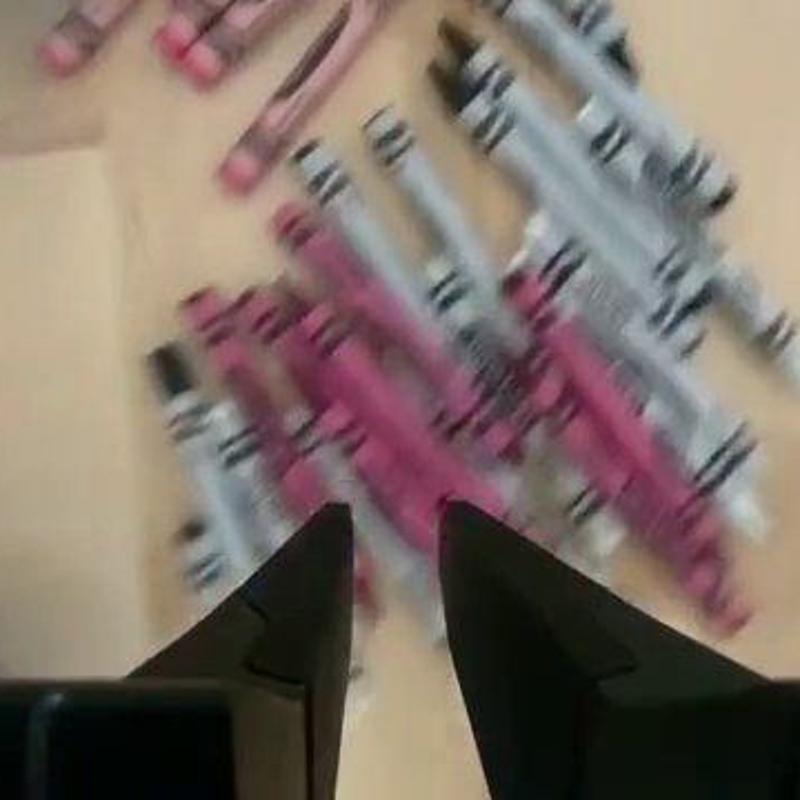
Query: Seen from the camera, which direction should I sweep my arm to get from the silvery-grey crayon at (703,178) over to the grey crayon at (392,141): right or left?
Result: left
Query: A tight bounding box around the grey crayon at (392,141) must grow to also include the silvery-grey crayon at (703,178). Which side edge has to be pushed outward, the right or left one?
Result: right
